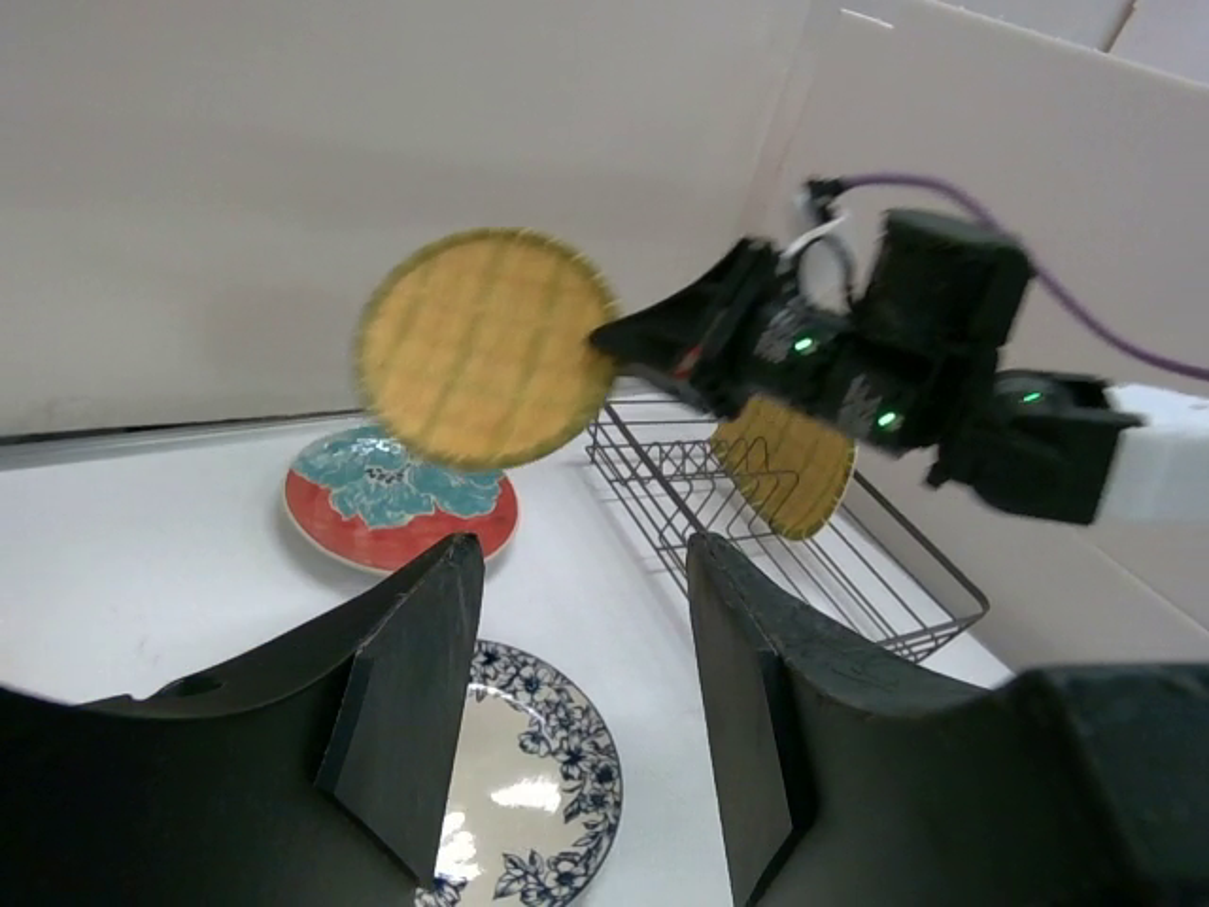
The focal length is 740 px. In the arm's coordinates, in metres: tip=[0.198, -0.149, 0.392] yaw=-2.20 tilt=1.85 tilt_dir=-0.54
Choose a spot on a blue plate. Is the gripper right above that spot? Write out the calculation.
Blue plate: pixel (520, 775)
Spot straight below the gripper: below the picture
Gap right in the picture ≈ 0.050 m
Gap up in the picture ≈ 0.191 m
Picture right, in the arm's axes = (cos(yaw), sin(yaw)) = (cos(-2.20), sin(-2.20)) = (-0.589, -0.808)
Picture up, in the arm's axes = (-sin(yaw), cos(yaw)) = (0.808, -0.589)
Move = gap right × picture right + gap up × picture up = 0.050 × (-0.589, -0.808) + 0.191 × (0.808, -0.589) = (0.125, -0.153) m
New position = tip + move = (0.198, -0.149) + (0.125, -0.153) = (0.323, -0.302) m
Distance to move = √(0.125² + (-0.153)²) = 0.198 m
Lined up (within 0.02 m)? 0.198 ≥ 0.02, so no
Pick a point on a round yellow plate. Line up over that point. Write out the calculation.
Round yellow plate: pixel (486, 348)
Spot straight below the gripper: below the picture
Gap right in the picture ≈ -0.039 m
Gap up in the picture ≈ 0.324 m
Picture right, in the arm's axes = (cos(yaw), sin(yaw)) = (cos(-2.20), sin(-2.20)) = (-0.589, -0.808)
Picture up, in the arm's axes = (-sin(yaw), cos(yaw)) = (0.808, -0.589)
Move = gap right × picture right + gap up × picture up = -0.039 × (-0.589, -0.808) + 0.324 × (0.808, -0.589) = (0.285, -0.159) m
New position = tip + move = (0.198, -0.149) + (0.285, -0.159) = (0.483, -0.308) m
Distance to move = √(0.285² + (-0.159)²) = 0.326 m
Already lined up (within 0.02 m)? 0.326 ≥ 0.02, so no
